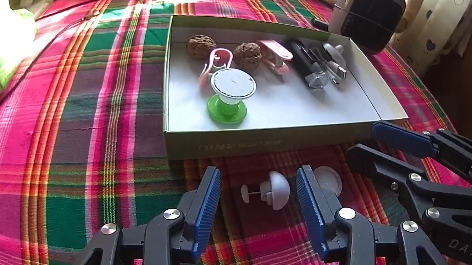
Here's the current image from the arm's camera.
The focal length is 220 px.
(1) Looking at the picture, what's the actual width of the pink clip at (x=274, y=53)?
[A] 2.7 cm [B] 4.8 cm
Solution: [A] 2.7 cm
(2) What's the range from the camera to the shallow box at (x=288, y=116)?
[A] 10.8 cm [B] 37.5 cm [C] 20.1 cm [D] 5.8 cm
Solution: [C] 20.1 cm
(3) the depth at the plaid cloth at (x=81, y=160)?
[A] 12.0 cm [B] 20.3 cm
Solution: [A] 12.0 cm
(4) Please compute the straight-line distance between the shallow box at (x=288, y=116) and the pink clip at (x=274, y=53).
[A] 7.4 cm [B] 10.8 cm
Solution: [A] 7.4 cm
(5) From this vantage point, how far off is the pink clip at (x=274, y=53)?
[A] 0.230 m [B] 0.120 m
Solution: [A] 0.230 m
